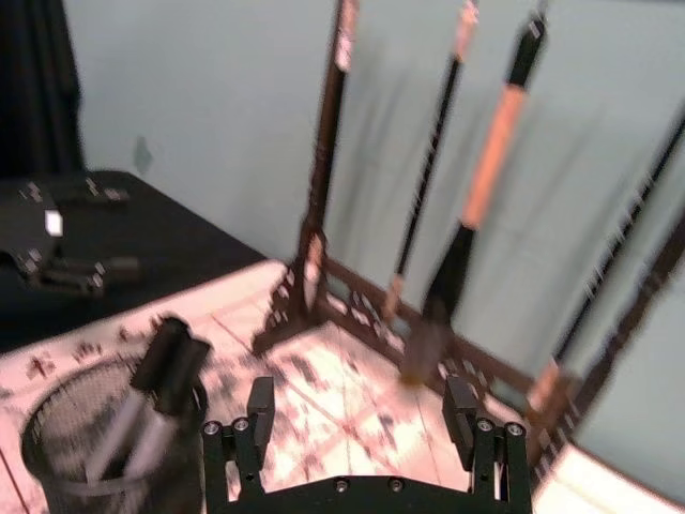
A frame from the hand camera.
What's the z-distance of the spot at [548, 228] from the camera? 400 mm
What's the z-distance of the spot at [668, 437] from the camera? 418 mm
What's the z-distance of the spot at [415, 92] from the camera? 444 mm
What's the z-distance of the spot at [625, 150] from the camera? 343 mm
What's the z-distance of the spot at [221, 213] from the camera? 751 mm
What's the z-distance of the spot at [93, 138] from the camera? 945 mm
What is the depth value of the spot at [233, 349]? 464 mm
